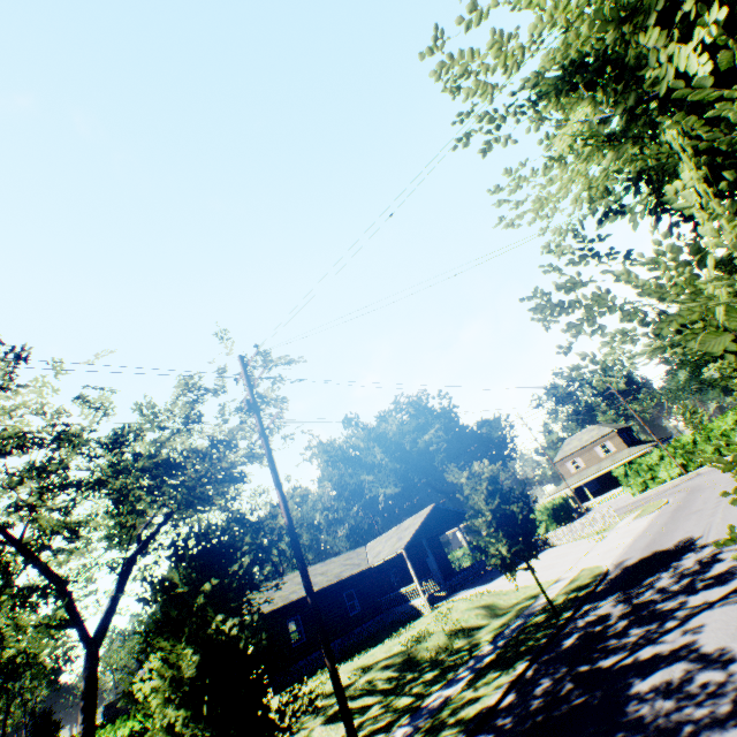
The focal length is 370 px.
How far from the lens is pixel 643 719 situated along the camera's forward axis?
253 inches

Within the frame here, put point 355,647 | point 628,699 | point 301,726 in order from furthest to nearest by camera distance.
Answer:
point 355,647
point 301,726
point 628,699

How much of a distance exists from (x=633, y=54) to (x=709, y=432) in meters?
49.8

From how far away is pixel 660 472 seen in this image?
40.0m

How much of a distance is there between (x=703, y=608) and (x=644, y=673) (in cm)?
297

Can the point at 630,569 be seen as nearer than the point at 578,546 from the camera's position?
Yes

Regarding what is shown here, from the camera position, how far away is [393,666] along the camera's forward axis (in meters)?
16.3

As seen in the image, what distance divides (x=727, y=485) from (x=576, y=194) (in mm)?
30448

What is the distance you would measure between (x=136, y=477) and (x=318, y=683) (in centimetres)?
1493

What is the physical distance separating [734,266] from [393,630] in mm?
30876

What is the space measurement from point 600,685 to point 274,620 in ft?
73.5

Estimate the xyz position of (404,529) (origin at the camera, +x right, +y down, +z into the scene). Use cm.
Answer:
(315, 1394, 3198)

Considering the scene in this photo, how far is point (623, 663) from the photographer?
27.9 feet

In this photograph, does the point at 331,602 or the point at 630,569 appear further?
the point at 331,602

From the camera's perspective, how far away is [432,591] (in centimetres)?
2716

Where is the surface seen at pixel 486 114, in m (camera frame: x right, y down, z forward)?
(0.67, -1.45, 2.10)

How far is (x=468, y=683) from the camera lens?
11562 millimetres

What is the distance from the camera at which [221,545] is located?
9.29m

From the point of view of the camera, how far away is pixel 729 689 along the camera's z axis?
241 inches

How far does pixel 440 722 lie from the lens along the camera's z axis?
32.3 ft

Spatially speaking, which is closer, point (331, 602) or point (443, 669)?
point (443, 669)

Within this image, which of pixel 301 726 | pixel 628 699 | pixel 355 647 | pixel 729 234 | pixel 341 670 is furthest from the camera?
pixel 355 647

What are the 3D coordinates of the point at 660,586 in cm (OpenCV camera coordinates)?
(950, 710, 1199)
